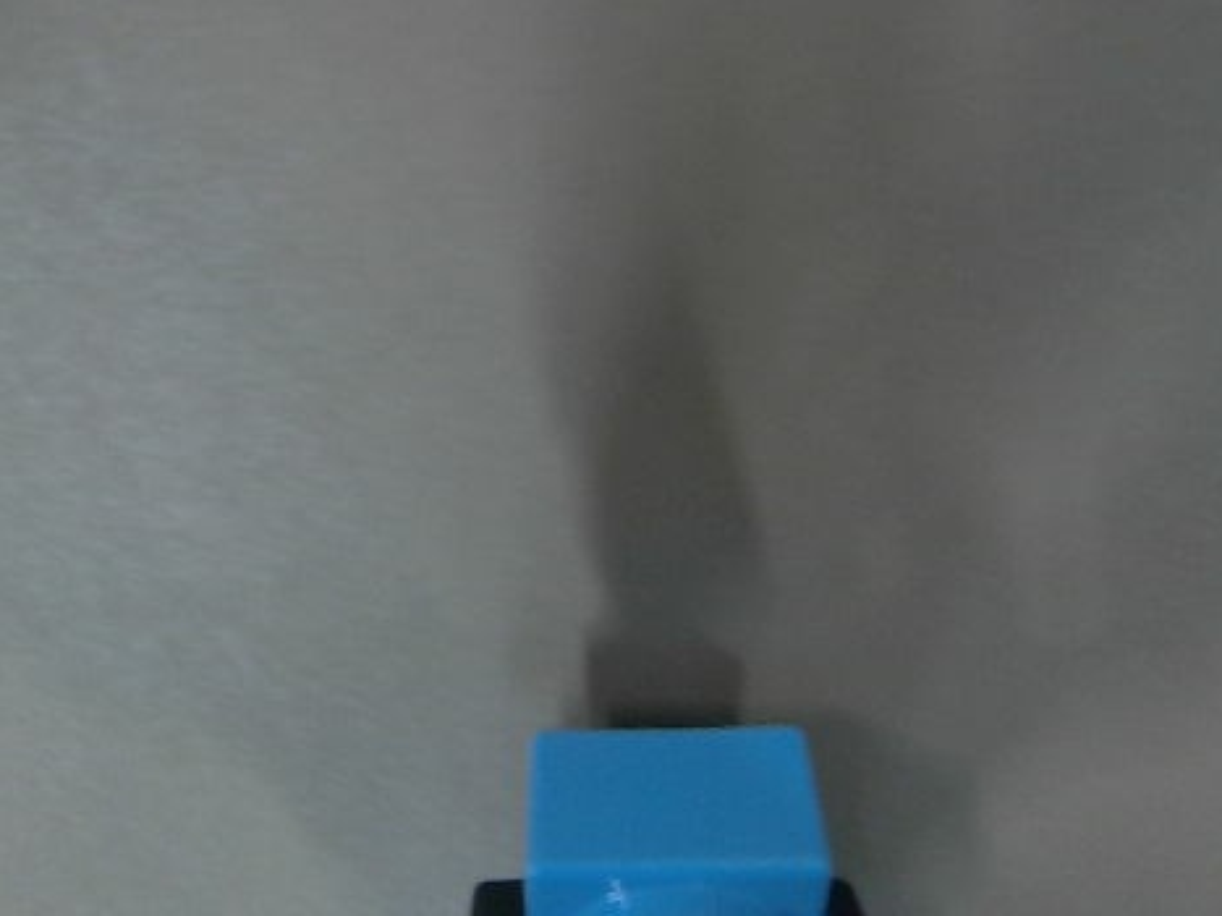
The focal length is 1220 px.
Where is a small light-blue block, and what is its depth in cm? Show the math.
Location: (658, 823)
Edge pixels: (529, 821), (820, 821)
Span in the image = 820 − 529 = 291 px
Real span ≈ 3.2 cm
Depth = focal length × real span ÷ span in the image = 1220 × 3.2 ÷ 291 = 13.4 cm
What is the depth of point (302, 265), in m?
0.134
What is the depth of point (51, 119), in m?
0.128
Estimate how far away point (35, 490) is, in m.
0.152
